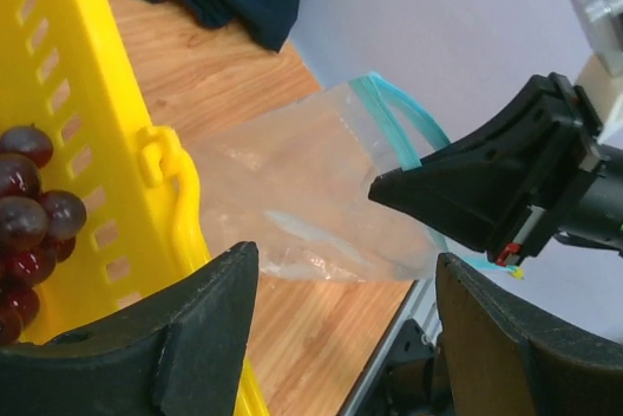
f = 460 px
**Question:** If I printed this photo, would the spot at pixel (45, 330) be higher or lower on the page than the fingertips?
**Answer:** lower

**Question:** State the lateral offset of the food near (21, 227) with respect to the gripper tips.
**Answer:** 0.112 m to the left

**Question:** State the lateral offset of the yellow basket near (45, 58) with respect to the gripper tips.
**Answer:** 0.133 m to the left

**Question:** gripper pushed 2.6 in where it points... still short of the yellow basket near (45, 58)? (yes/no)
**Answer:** yes

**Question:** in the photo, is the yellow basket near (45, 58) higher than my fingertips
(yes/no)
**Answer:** yes

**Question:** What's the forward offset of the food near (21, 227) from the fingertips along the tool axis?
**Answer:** roughly 0.010 m

